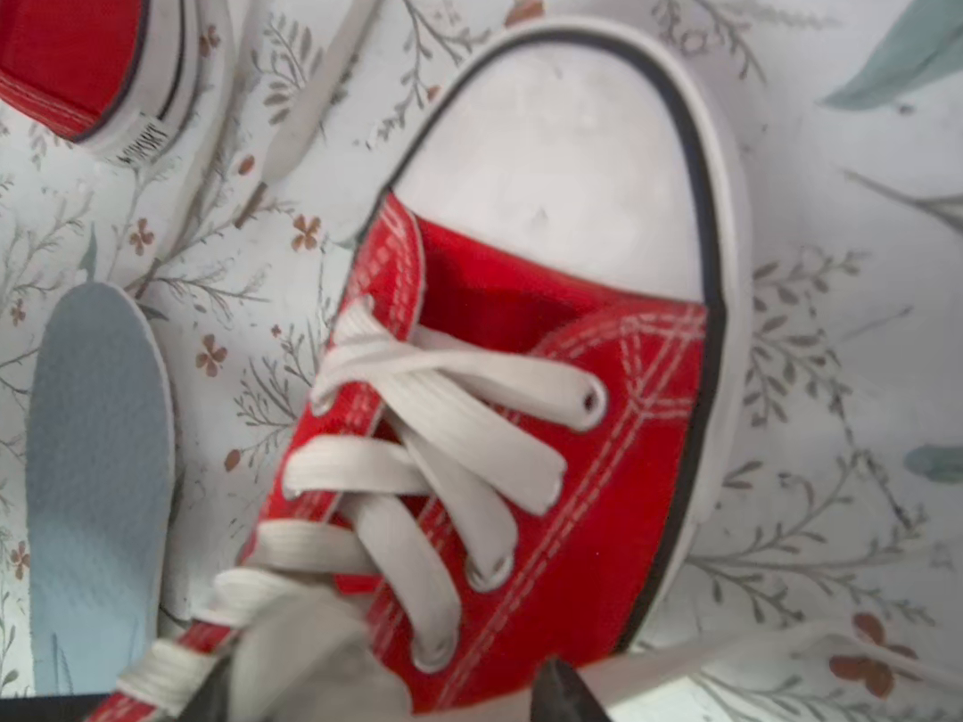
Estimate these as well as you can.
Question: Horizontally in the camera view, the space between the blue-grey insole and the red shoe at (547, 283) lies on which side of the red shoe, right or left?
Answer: left

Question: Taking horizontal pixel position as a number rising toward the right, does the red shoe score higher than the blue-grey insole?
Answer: yes

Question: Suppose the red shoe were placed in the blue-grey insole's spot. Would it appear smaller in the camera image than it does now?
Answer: yes

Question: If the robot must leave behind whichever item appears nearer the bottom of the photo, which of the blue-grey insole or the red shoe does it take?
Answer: the red shoe

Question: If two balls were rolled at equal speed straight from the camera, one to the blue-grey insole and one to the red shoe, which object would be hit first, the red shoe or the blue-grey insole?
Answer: the red shoe

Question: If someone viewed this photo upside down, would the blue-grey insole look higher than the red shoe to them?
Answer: yes

